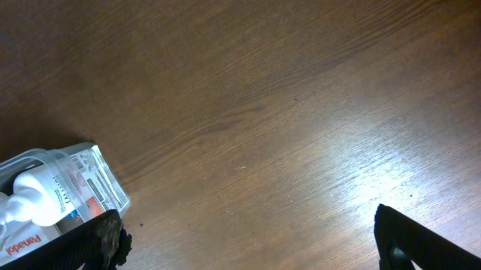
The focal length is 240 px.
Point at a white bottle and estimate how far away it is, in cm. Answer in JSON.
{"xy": [39, 203], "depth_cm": 24.4}
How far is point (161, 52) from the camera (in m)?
0.316
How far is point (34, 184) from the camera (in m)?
0.243
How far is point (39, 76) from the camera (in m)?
0.321
